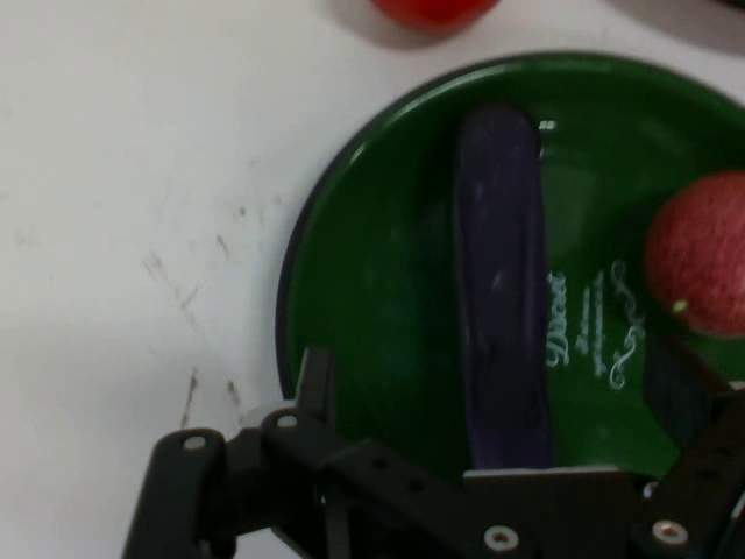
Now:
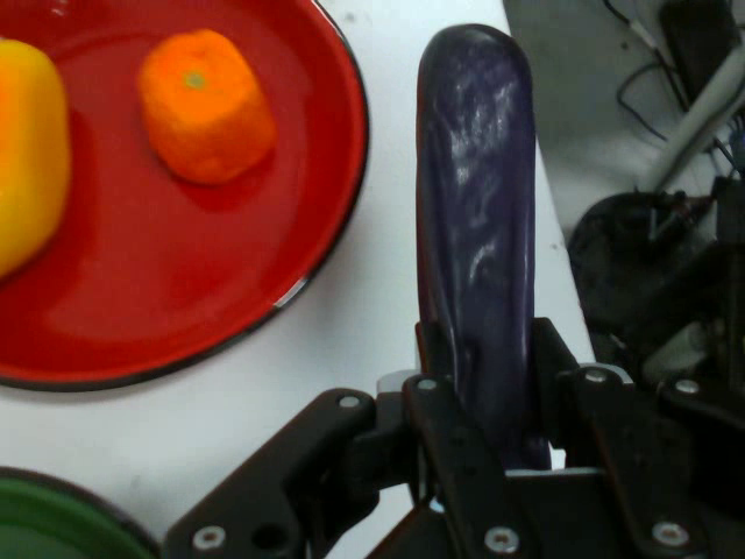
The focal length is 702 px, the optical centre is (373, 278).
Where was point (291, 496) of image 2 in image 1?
on the gripper
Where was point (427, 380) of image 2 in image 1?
on the gripper
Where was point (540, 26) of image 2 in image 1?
out of view
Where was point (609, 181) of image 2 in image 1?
out of view
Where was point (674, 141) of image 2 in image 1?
out of view
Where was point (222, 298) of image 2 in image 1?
out of view
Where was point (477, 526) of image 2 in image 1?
on the gripper
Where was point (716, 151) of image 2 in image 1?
out of view
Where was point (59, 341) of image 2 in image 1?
out of view
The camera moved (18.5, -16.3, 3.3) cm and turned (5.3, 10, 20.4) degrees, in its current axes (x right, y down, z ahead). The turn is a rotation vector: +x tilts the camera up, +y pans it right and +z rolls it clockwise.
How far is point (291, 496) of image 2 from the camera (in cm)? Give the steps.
In image 1: it moves with the camera, so can't triangulate
Depth by eye ≈ 11.8 cm
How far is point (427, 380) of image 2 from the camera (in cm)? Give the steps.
In image 1: it moves with the camera, so can't triangulate
Depth by eye ≈ 14.5 cm
